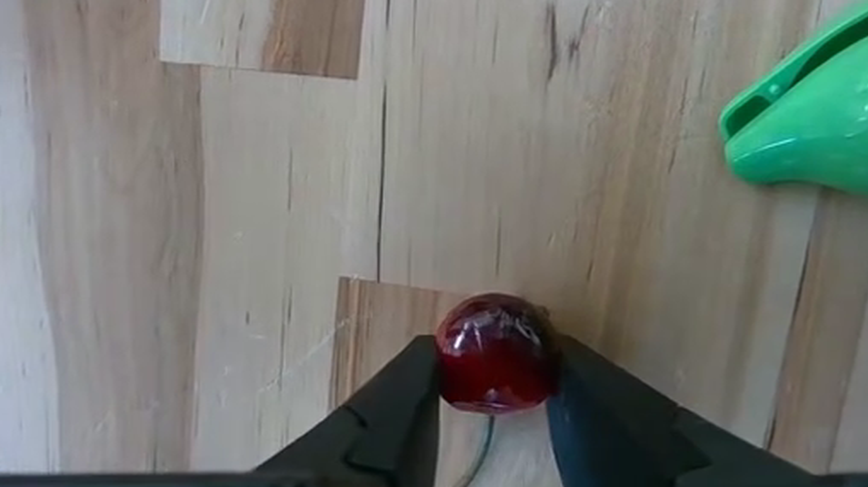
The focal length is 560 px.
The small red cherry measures 2 centimeters across.
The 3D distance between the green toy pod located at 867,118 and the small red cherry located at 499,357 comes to 7 centimeters.
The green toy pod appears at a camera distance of 8 centimeters.
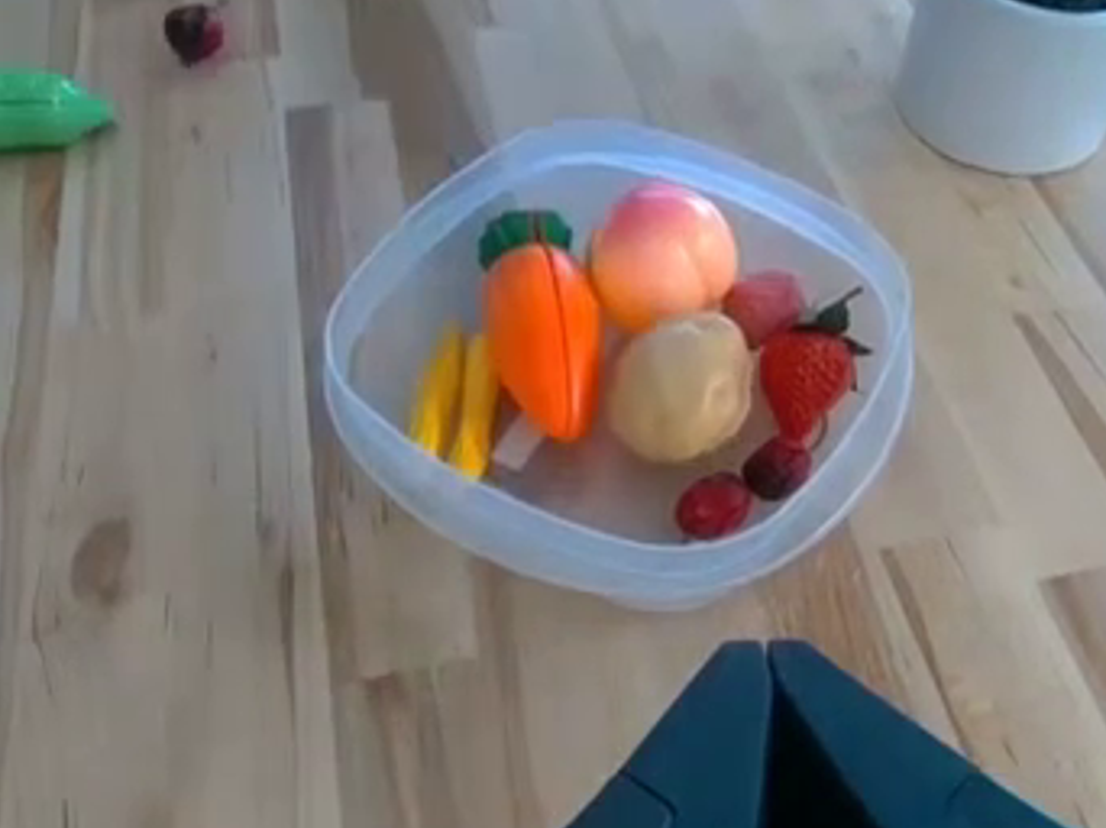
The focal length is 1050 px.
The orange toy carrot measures 4 centimeters across.
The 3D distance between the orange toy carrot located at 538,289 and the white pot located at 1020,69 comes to 25 centimeters.
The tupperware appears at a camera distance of 35 centimeters.
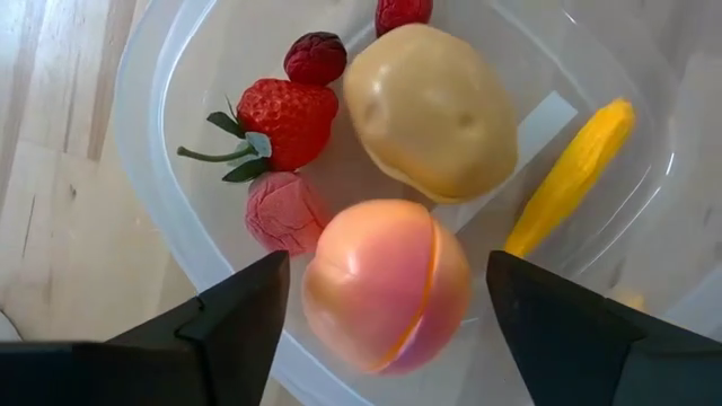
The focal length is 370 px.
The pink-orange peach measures 5 centimeters across.
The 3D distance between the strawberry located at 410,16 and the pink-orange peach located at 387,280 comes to 8 centimeters.
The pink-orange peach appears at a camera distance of 9 centimeters.
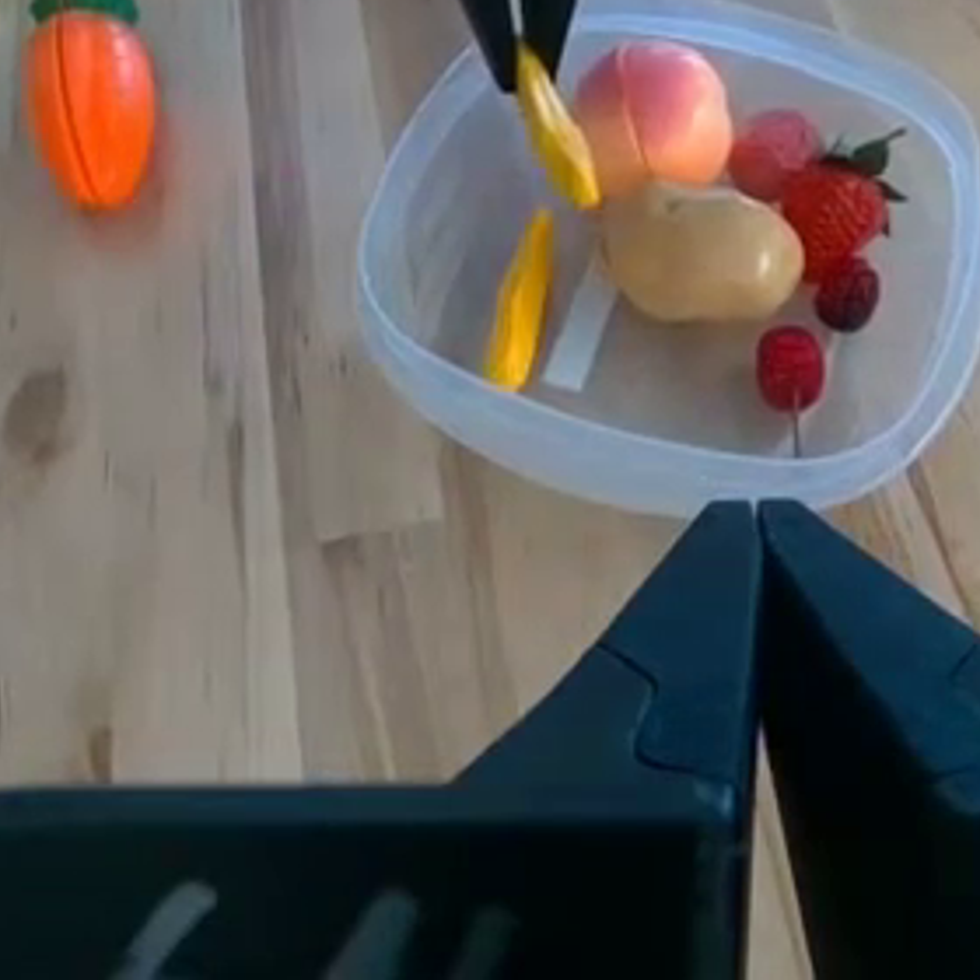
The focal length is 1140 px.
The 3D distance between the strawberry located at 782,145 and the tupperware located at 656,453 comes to 13 centimeters.
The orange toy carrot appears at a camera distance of 35 centimeters.
